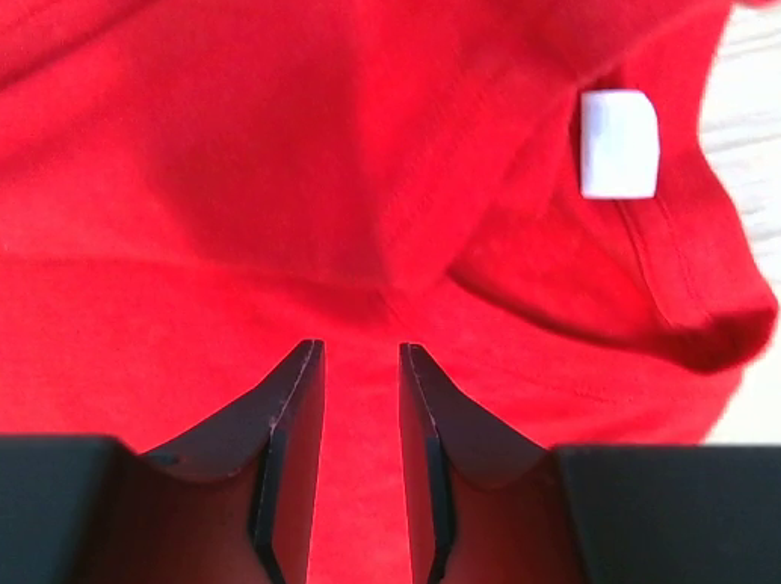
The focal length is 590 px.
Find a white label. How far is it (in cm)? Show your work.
Position in the image: (620, 124)
Endpoints: (620, 91), (620, 198)
Apparent span = 198 - 91 = 107 px
True span ≈ 2.6 cm
Distance from the camera = focal length * true span / apparent span = 590 * 2.6 / 107 = 14.3 cm
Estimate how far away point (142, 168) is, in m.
0.151
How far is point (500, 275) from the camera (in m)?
0.173
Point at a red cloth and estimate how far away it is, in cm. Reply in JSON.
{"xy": [183, 151], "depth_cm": 15.2}
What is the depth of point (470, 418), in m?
0.096
